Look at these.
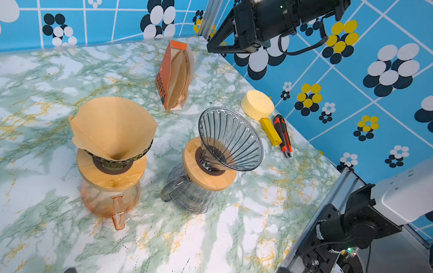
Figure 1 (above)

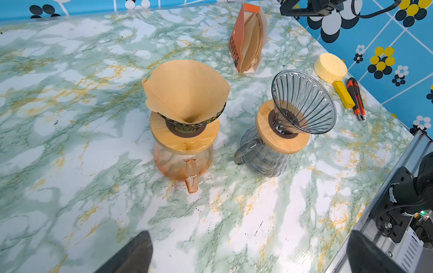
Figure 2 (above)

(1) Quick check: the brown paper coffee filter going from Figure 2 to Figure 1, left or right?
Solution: left
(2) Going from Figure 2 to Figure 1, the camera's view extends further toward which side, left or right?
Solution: right
